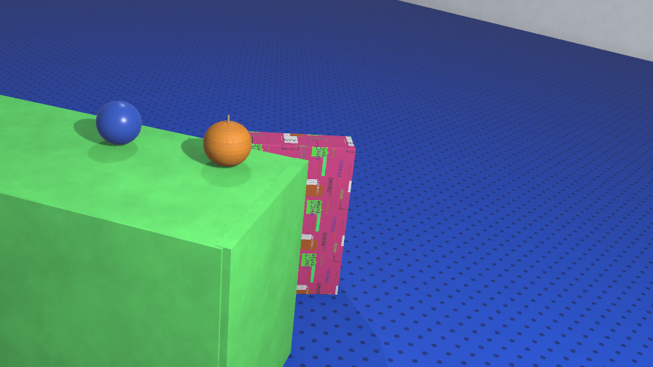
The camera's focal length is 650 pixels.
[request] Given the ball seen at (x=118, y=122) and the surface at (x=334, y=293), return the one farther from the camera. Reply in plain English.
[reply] The surface at (x=334, y=293), it's more distant.
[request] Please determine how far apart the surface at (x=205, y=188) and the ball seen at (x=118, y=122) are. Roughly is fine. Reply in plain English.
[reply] Close to 6 inches.
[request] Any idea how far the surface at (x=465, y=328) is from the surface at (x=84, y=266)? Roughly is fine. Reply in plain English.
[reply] Around 26 inches, point to point.
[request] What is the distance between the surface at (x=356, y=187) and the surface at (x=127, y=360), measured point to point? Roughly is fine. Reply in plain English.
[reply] It comes to 34 inches.
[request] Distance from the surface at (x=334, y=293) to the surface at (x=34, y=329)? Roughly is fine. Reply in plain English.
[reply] Estimated: 20 inches.
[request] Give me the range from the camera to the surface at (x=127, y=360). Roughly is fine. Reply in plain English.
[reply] It's about 29 inches away.
